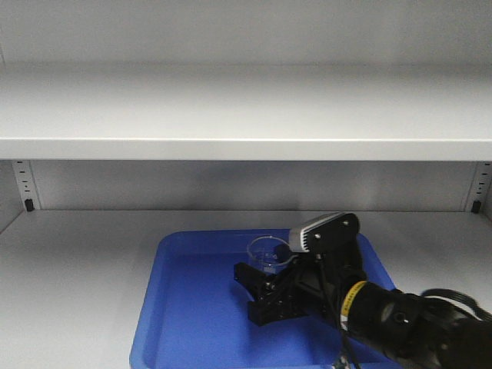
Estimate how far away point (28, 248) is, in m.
0.630
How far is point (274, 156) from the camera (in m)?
0.313
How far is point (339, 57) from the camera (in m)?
0.635
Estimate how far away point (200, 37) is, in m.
0.617
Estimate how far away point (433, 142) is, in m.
0.308
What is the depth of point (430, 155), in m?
0.314
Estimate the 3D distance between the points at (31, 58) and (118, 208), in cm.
30.1
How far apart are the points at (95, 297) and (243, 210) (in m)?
0.319
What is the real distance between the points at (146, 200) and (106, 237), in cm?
11.2
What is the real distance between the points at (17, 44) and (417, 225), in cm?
76.0
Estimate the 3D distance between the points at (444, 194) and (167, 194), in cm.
54.1
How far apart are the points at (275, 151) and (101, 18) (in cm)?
45.7
